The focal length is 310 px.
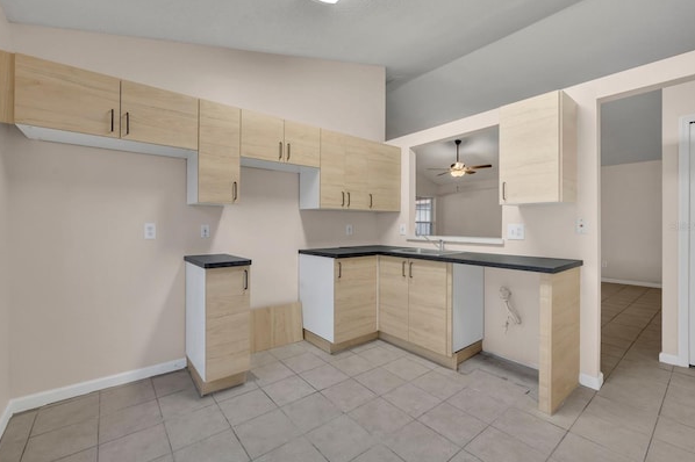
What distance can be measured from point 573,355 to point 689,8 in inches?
122

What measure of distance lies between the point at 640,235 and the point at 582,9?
5454mm

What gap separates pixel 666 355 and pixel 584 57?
9.94 ft

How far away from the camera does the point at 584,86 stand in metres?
2.29

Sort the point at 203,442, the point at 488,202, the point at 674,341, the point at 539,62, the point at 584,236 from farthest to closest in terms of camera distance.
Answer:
the point at 488,202 > the point at 539,62 > the point at 674,341 > the point at 584,236 > the point at 203,442

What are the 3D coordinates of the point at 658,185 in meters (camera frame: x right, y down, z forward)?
(5.85, -0.87, 5.94)

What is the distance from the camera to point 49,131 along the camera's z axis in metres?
1.81

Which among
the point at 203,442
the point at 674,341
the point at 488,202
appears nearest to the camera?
the point at 203,442

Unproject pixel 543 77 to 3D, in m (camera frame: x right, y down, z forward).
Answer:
(2.37, -1.87, 3.77)

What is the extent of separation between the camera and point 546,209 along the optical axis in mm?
2485

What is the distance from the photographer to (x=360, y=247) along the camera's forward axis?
3533 mm

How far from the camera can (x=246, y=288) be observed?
2275mm

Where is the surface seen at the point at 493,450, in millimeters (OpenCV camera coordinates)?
(761, 1150, 1650)

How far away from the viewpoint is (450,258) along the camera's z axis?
2439mm

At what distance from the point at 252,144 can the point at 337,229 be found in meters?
1.42

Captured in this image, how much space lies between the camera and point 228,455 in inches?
62.5

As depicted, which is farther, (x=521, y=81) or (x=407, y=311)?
(x=521, y=81)

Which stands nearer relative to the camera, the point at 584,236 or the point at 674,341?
the point at 584,236

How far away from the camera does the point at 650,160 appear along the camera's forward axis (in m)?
6.00

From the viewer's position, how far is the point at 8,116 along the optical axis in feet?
5.36

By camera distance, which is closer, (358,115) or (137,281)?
(137,281)

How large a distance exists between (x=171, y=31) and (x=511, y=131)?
2670mm

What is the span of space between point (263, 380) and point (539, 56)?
428cm
